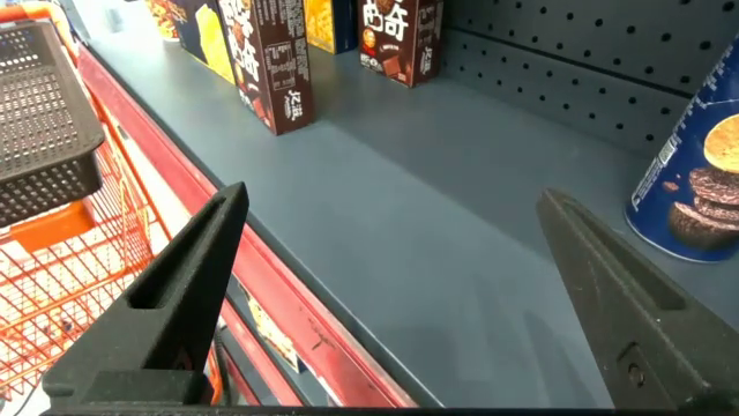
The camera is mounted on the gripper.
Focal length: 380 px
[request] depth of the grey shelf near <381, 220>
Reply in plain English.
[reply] The distance between the lens and the grey shelf near <381, 220> is 0.281m.
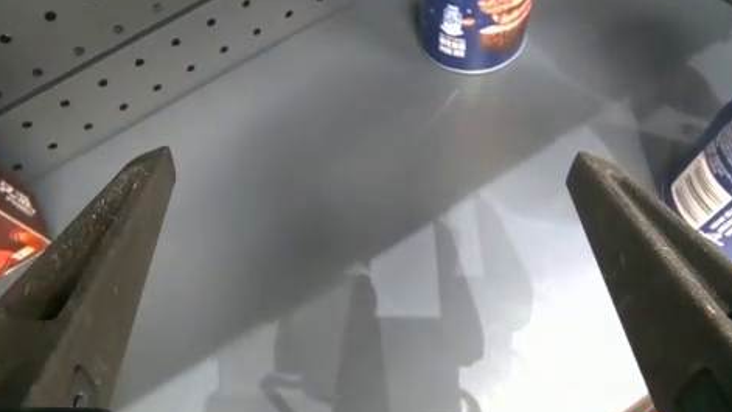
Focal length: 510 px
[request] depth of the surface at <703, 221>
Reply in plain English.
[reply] The distance between the lens and the surface at <703, 221> is 0.248m.
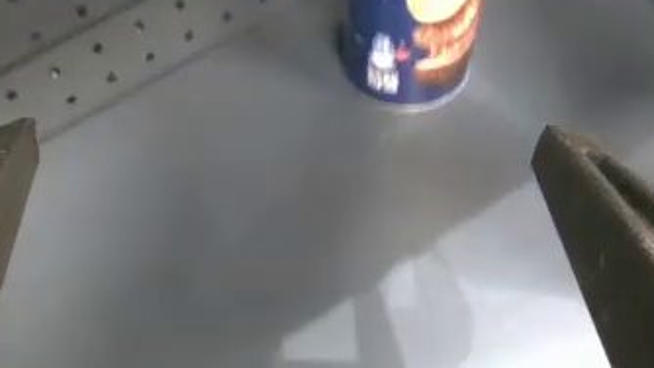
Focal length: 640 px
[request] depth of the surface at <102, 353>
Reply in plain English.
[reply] The distance between the lens and the surface at <102, 353> is 0.274m.
